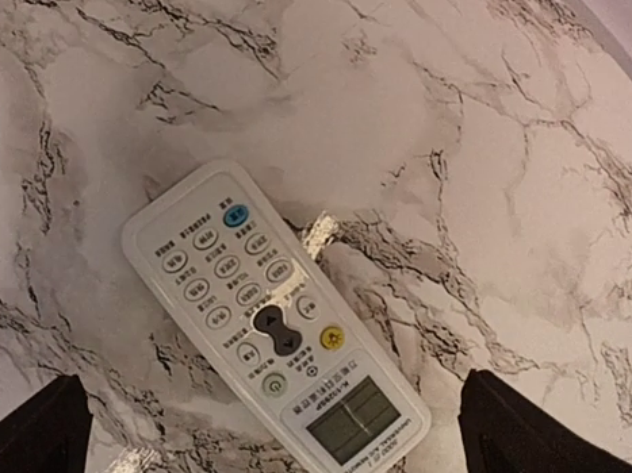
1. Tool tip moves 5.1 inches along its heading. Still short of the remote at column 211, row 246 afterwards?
no
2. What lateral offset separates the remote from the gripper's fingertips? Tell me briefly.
Probably 0.8 inches left.
